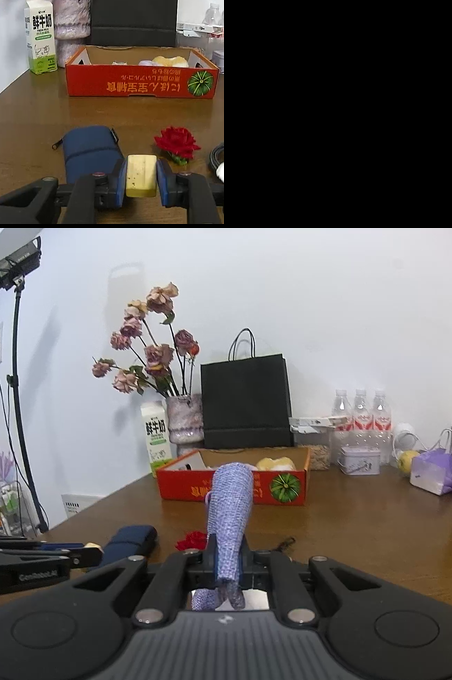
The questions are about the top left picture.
what is distance of the table at pixel column 5, row 136 to the camera
Report lengths in cm. Roughly is fine. Answer in JSON. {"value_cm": 36}
What is the Euclidean distance between the table at pixel column 5, row 136 and the red cardboard box at pixel column 141, row 87 (cm)? Roughly is fine. Answer in JSON. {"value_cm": 29}
Can you see whether the red cardboard box at pixel column 141, row 87 or the navy zip case at pixel column 90, row 150 is farther from the camera? Answer in JSON. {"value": "red cardboard box"}
how far is the navy zip case at pixel column 90, row 150 from the red fabric rose at pixel column 177, row 144 in real life
Report lengths in cm. Roughly is fine. Answer in JSON. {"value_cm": 11}
